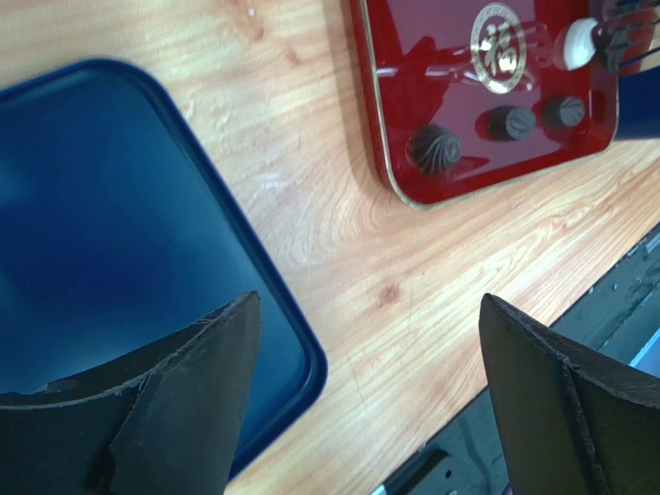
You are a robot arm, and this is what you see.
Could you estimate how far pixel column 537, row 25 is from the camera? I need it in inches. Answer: It's roughly 12.0 inches from the lens.
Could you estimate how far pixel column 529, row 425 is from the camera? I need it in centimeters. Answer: Its depth is about 9.7 centimeters.
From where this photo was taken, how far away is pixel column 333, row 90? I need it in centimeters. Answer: 23.5 centimeters from the camera.
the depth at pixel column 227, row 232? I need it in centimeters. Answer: Roughly 21.6 centimeters from the viewpoint.
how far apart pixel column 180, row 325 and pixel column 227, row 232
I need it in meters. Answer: That's roughly 0.048 meters.
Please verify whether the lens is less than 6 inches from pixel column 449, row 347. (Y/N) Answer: N
